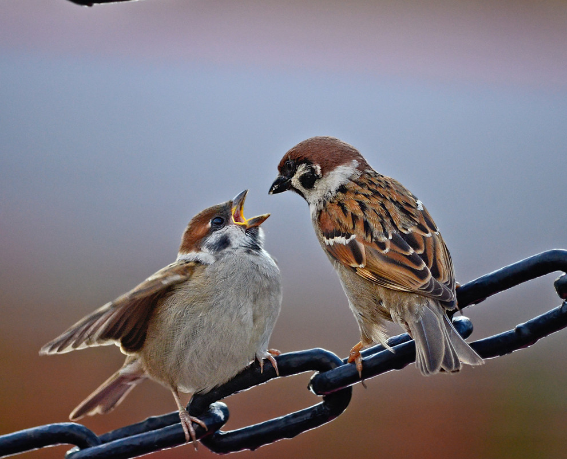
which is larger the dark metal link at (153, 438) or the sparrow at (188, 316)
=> bigger is the sparrow
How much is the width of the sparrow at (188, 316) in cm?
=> Around 5.8 cm, I'd say.
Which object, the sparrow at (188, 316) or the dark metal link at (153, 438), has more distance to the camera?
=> The sparrow is the farther one.
